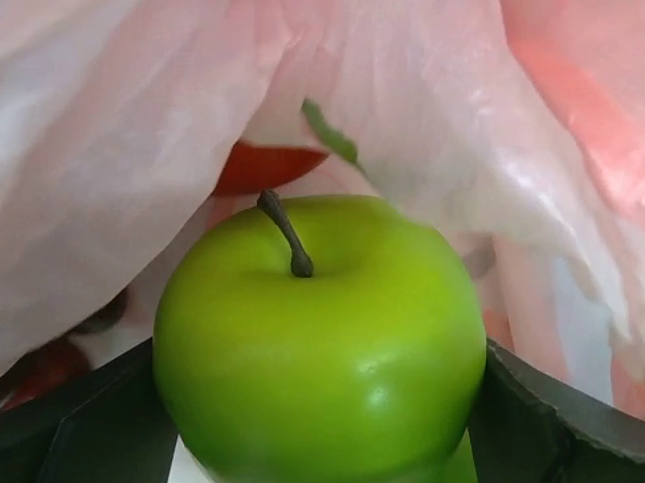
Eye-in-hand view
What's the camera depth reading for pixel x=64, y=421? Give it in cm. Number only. 8.5
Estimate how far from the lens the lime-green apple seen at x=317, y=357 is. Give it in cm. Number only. 9.3
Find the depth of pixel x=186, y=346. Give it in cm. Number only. 10.2
